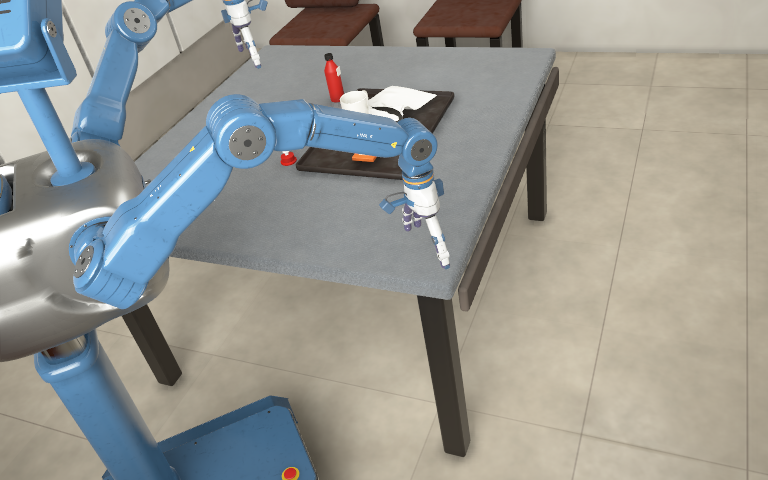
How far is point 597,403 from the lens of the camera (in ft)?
7.113

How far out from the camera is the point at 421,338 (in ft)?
8.203

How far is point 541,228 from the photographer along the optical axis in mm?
2876

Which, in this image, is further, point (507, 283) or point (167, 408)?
point (507, 283)

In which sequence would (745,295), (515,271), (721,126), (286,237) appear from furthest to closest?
(721,126), (515,271), (745,295), (286,237)

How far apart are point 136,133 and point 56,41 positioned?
115.27 inches

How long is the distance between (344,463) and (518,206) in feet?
4.613

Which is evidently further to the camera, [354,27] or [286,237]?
[354,27]

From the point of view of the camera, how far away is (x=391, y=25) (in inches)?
174.50

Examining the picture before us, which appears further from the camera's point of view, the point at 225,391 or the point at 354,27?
the point at 354,27

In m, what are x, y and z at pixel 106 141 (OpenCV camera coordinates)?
(-0.548, -0.194, 1.362)

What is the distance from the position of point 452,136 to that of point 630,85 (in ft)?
6.480

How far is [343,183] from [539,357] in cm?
92.0

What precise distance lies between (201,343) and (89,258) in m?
1.613

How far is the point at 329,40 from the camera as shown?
12.036 ft

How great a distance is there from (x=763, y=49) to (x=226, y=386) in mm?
3272

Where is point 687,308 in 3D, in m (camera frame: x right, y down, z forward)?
(1.061, 0.240, 2.413)

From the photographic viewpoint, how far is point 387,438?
7.183 ft

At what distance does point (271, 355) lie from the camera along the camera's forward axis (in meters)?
2.552

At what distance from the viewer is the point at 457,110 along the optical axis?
2250 millimetres

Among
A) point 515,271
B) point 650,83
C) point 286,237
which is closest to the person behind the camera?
point 286,237

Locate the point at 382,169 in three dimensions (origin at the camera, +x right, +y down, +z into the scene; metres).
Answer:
(-0.004, -0.208, 2.036)

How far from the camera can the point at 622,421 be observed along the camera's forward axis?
2.104 meters
